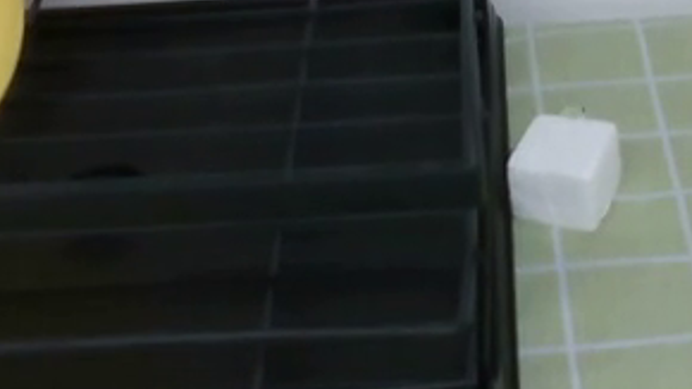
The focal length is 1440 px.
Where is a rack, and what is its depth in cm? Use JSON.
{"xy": [201, 292], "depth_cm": 48.8}
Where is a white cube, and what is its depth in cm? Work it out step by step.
Location: (561, 168)
Edge pixels: (559, 226), (568, 119)
Apparent size = sqrt((568 - 559)^2 + (226 - 119)^2) = 107 px
Real size: about 4.0 cm
Distance = focal length * real size / apparent size = 1440 * 4.0 / 107 = 53.8 cm
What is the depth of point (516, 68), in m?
0.618
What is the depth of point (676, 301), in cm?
50.3
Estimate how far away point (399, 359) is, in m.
0.455
